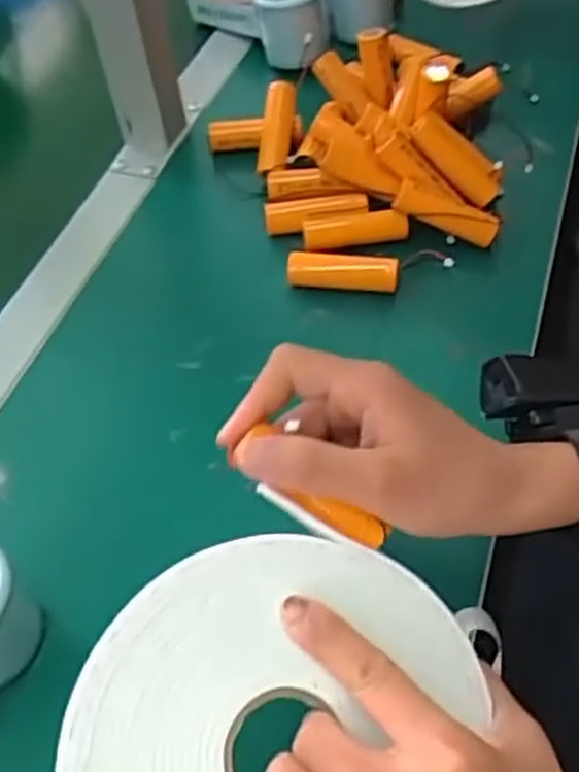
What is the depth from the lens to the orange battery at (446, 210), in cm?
54.1
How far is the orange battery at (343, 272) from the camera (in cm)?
52.3
